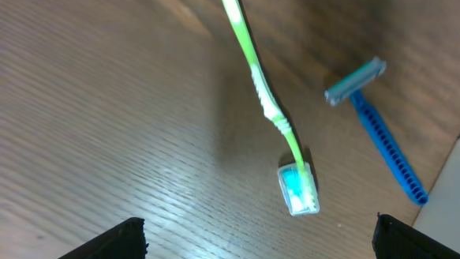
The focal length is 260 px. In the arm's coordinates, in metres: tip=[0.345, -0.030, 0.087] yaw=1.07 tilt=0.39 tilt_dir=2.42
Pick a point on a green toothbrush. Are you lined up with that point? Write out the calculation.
Green toothbrush: pixel (295, 175)
Spot straight below the gripper: (241, 175)
Offset right in the image ≈ 0.038 m
Offset up in the image ≈ 0.002 m
Image right, in the arm's axes = (cos(yaw), sin(yaw)) = (cos(1.07), sin(1.07)) = (0.480, 0.877)
Image up, in the arm's axes = (-sin(yaw), cos(yaw)) = (-0.877, 0.480)
Move = offset right × image right + offset up × image up = 0.038 × (0.480, 0.877) + 0.002 × (-0.877, 0.480) = (0.016, 0.034) m
New position = tip + move = (0.345, -0.030) + (0.016, 0.034) = (0.361, 0.004) m
Distance to move = √(0.016² + 0.034²) = 0.038 m
Lined up (within 0.02 m)? 0.038 ≥ 0.02, so no
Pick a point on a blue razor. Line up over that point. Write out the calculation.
Blue razor: pixel (345, 88)
Spot straight below the gripper: (241, 175)
Offset right in the image ≈ 0.069 m
Offset up in the image ≈ 0.063 m
Image right, in the arm's axes = (cos(yaw), sin(yaw)) = (cos(1.07), sin(1.07)) = (0.480, 0.877)
Image up, in the arm's axes = (-sin(yaw), cos(yaw)) = (-0.877, 0.480)
Move = offset right × image right + offset up × image up = 0.069 × (0.480, 0.877) + 0.063 × (-0.877, 0.480) = (-0.022, 0.091) m
New position = tip + move = (0.345, -0.030) + (-0.022, 0.091) = (0.323, 0.061) m
Distance to move = √((-0.022)² + 0.091²) = 0.094 m
Lined up to begin with (within 0.02 m)? 0.094 ≥ 0.02, so no
